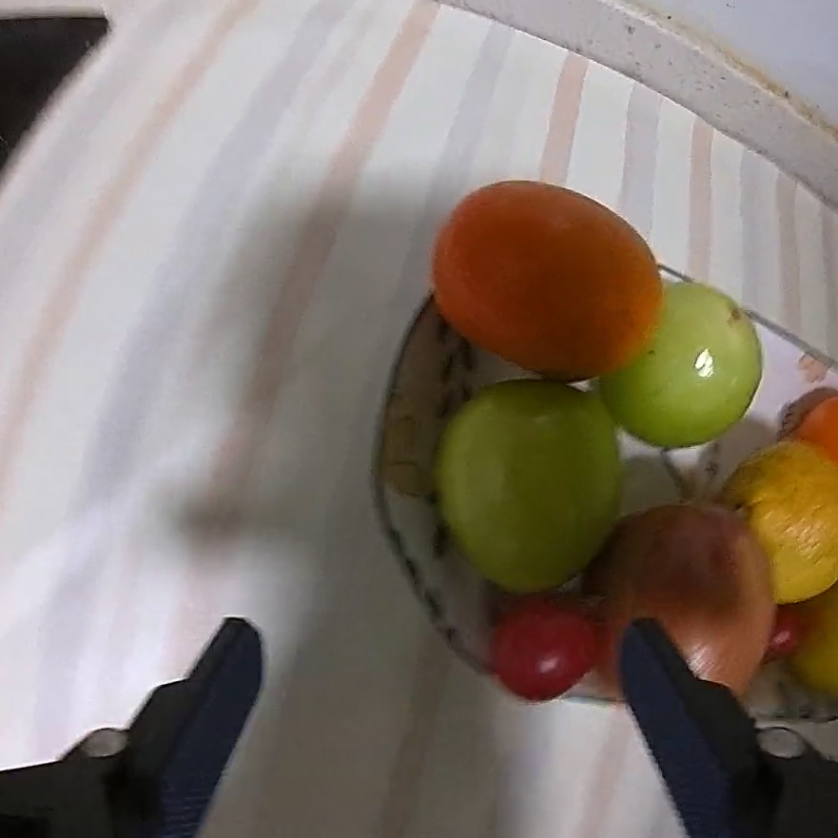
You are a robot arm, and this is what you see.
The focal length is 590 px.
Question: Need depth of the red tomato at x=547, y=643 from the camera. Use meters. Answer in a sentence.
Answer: Looking through the camera, the red tomato at x=547, y=643 is about 0.147 m away.

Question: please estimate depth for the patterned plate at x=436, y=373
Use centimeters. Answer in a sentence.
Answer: The patterned plate at x=436, y=373 has a depth from the camera of 18.1 cm.

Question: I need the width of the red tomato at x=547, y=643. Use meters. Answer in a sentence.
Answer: The estimated width of the red tomato at x=547, y=643 is 0.030 m.

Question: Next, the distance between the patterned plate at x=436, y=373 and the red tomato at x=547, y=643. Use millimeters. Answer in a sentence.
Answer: The Euclidean distance from the patterned plate at x=436, y=373 to the red tomato at x=547, y=643 measures 88 mm.

